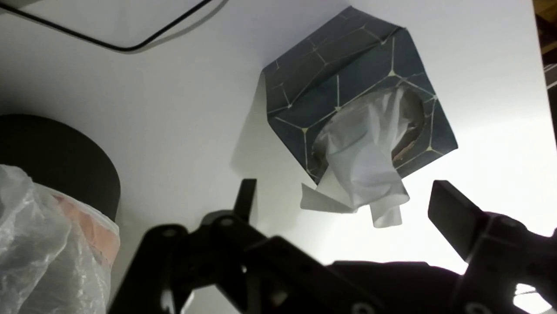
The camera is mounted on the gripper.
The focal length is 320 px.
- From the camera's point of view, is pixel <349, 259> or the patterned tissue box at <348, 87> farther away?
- pixel <349, 259>
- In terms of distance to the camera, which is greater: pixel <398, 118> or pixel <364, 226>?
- pixel <364, 226>
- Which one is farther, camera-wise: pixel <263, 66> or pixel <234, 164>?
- pixel <234, 164>
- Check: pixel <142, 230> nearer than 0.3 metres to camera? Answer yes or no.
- no
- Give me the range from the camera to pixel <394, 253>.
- roughly 0.518 metres
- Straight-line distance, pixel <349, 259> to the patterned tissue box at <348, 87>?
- roughly 0.369 metres
